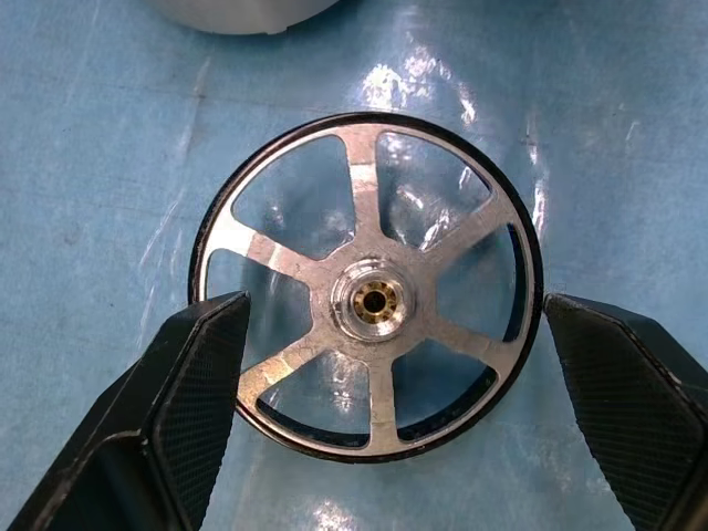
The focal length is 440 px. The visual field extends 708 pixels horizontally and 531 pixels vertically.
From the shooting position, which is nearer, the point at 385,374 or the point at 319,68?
the point at 385,374

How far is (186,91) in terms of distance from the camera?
14.0 cm

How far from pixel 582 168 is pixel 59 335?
0.167 metres

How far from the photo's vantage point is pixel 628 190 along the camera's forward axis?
0.124m

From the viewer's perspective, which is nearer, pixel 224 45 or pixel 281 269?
pixel 281 269

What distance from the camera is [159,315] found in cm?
13.3

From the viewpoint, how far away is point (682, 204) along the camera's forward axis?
122 millimetres

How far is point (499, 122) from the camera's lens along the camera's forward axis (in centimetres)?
12.9

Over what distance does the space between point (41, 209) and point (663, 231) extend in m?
0.189

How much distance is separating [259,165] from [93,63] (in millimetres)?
89

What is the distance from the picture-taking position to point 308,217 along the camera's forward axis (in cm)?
13.0

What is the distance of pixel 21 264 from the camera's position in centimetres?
14.0

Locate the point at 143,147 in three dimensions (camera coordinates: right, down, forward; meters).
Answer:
(-0.066, -0.039, 0.139)

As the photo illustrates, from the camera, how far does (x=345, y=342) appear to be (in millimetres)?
103

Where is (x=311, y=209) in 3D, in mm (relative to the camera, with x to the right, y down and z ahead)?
(-11, -17, 130)

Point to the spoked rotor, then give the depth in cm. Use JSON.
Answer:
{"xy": [372, 300], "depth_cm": 10.2}

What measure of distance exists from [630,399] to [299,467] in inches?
3.43
